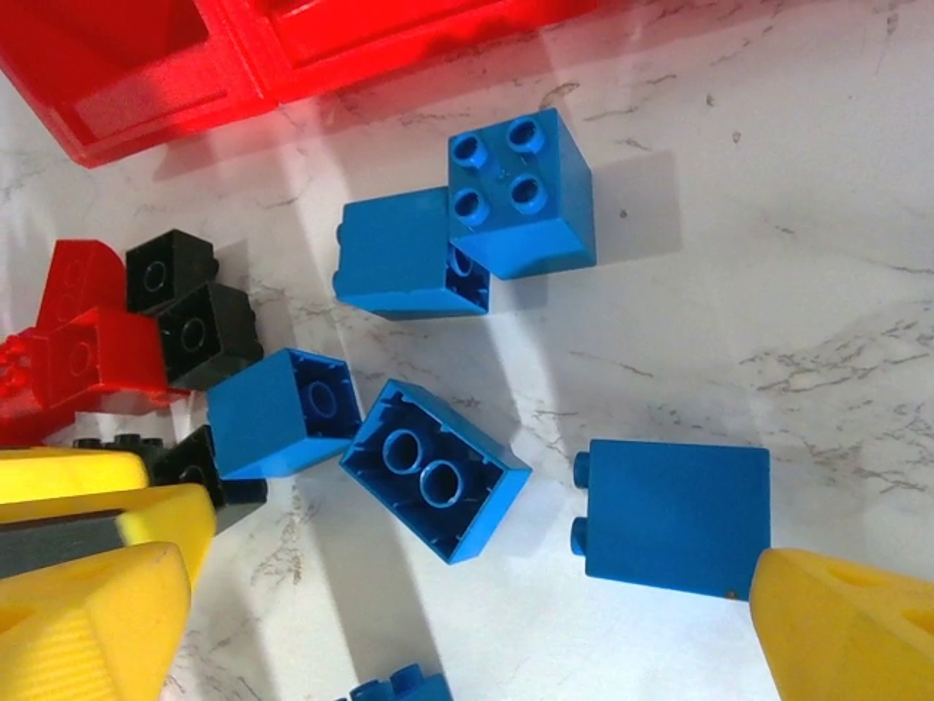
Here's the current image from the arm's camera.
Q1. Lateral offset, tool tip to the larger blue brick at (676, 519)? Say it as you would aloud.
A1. Right: forty-five millimetres

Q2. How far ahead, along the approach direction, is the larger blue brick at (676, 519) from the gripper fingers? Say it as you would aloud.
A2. Twenty-nine millimetres

